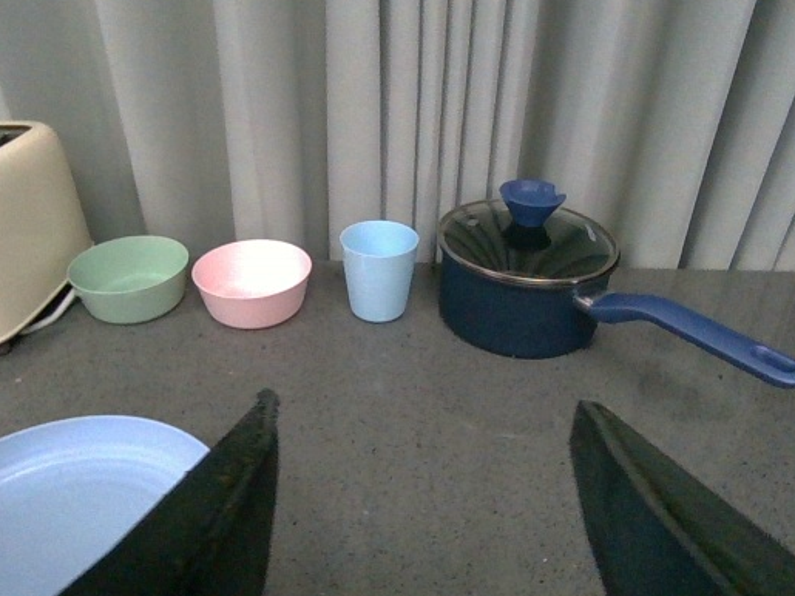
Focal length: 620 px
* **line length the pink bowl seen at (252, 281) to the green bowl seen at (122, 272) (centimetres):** 14.0
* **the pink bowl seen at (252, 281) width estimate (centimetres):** 11.1
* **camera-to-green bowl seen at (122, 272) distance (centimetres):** 66.0
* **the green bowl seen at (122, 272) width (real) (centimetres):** 11.1
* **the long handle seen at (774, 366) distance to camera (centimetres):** 40.6
